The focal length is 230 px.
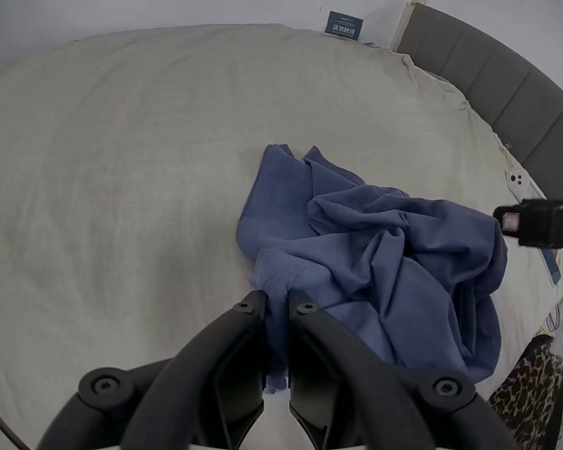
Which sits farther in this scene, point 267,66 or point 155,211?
point 267,66

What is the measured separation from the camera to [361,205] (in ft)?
0.685

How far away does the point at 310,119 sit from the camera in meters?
0.336

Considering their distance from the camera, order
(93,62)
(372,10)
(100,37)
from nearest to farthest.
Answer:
(93,62), (100,37), (372,10)

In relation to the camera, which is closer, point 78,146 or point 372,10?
point 78,146

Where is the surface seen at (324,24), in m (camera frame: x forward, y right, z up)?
(0.750, 0.199, 0.868)

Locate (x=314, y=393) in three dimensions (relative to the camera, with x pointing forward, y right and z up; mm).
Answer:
(74, 12, -64)

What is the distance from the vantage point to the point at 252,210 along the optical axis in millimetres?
223

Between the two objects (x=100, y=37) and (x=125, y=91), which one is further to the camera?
(x=100, y=37)

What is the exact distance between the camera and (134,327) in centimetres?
15.7

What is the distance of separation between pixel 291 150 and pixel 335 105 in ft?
0.543

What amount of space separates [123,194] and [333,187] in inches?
8.80

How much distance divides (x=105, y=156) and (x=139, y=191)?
83 mm

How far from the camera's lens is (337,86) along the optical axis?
1.388 ft

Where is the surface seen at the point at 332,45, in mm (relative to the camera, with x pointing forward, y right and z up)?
(622, 180, 606)

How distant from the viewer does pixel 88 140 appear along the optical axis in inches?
9.08

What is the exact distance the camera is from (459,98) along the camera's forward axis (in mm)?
534

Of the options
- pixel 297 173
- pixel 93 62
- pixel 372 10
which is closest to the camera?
pixel 297 173

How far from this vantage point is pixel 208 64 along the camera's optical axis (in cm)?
38.5

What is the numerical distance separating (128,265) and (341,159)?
0.283m

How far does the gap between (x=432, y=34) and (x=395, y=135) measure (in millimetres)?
747

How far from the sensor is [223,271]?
202mm

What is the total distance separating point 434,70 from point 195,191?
3.199ft
